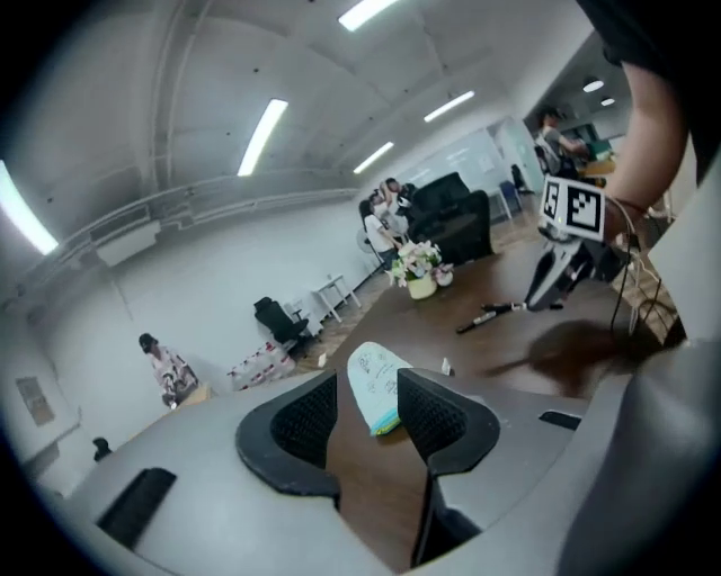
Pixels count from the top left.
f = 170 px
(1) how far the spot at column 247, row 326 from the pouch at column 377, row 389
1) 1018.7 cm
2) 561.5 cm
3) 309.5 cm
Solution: 3
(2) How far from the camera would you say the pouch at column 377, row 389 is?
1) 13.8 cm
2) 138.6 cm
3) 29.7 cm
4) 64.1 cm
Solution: 3
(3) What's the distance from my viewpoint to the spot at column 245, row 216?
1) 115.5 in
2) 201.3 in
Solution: 1
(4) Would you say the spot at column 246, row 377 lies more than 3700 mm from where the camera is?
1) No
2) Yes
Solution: 1
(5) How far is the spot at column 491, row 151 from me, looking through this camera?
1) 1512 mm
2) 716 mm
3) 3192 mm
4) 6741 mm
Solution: 3
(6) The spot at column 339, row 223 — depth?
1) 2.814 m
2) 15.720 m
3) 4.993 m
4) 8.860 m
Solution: 3
